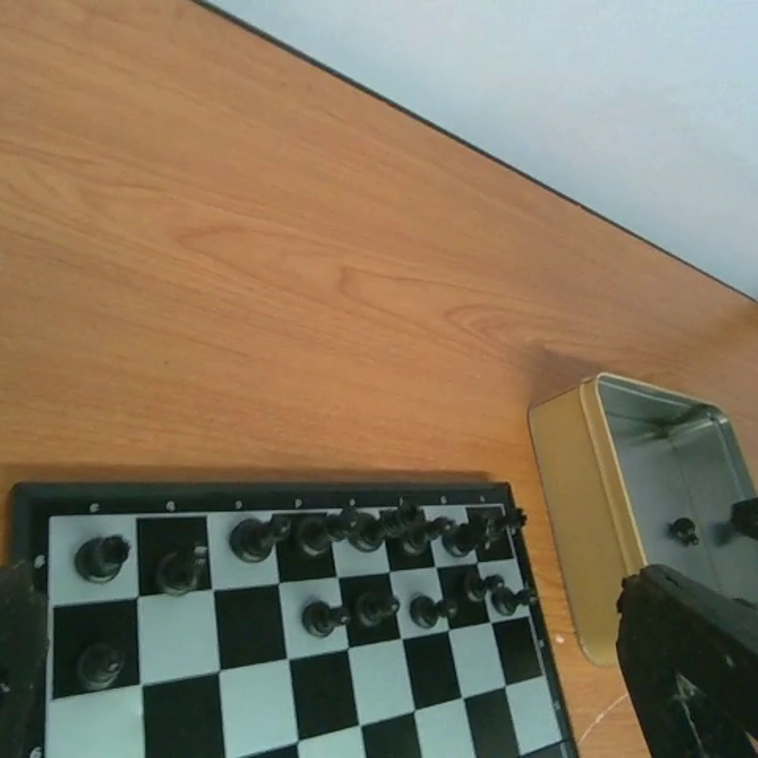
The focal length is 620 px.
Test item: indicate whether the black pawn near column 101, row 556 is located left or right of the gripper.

left

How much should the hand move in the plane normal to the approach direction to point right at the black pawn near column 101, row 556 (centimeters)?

left: 8.4 centimeters and down: 8.2 centimeters

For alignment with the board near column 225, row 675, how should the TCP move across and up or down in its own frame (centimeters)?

left: 4.2 centimeters and down: 13.9 centimeters

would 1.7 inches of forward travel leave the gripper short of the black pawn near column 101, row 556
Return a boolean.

true

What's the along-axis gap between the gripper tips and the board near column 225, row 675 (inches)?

4.0 inches

